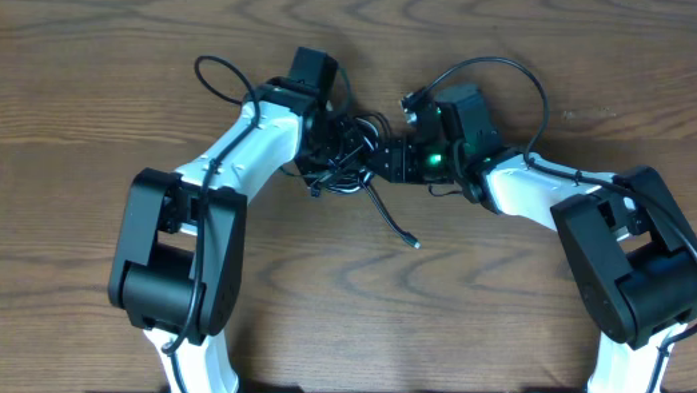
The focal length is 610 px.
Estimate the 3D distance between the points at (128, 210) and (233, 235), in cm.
8.8
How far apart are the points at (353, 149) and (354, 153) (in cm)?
0.6
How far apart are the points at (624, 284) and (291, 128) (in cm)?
34.5
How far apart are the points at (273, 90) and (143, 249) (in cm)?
26.0
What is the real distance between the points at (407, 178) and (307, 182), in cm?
13.8
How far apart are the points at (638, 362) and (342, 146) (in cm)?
43.6
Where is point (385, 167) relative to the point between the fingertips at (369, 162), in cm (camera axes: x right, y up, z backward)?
2.4, -0.8, 0.2
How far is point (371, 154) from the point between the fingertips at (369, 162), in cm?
3.0
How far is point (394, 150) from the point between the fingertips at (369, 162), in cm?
8.3
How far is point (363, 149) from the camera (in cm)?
81.4
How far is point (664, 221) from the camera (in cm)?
50.4
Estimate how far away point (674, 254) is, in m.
0.502
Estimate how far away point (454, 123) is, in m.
0.762
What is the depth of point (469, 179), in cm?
73.3
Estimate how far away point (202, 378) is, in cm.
59.3
